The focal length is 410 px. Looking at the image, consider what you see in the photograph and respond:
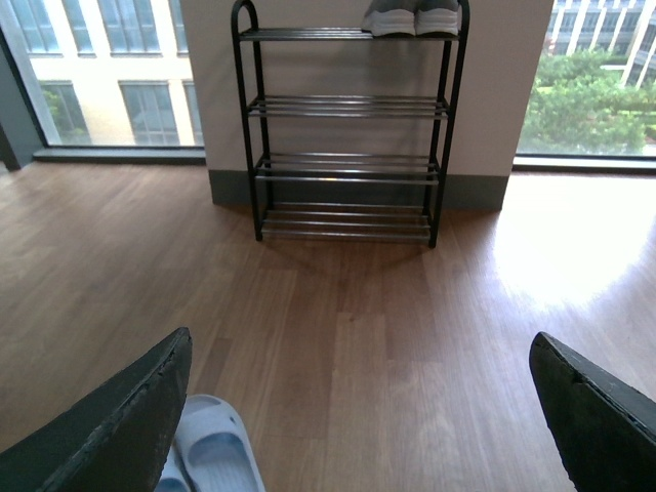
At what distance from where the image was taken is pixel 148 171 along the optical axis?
1522mm

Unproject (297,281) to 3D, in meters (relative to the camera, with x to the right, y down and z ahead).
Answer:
(-0.071, 0.071, 0.949)

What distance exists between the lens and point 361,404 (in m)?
0.670

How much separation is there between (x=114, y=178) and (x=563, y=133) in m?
1.659

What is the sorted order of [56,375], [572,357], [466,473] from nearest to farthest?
[572,357] → [466,473] → [56,375]

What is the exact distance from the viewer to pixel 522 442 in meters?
0.613

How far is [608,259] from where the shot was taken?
1.029m

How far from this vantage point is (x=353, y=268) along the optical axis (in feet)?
3.265

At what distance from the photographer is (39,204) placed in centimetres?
128.6

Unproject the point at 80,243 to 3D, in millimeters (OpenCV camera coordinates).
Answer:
(-669, -20, 1093)

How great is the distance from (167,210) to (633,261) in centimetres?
129.9

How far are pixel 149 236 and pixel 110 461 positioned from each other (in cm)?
115.5

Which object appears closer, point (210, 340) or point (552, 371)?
point (552, 371)

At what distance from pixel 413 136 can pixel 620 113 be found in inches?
34.72

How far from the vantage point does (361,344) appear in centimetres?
77.9

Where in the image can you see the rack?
(440, 155)

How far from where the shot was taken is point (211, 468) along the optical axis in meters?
0.530

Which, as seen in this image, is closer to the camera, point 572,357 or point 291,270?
point 572,357
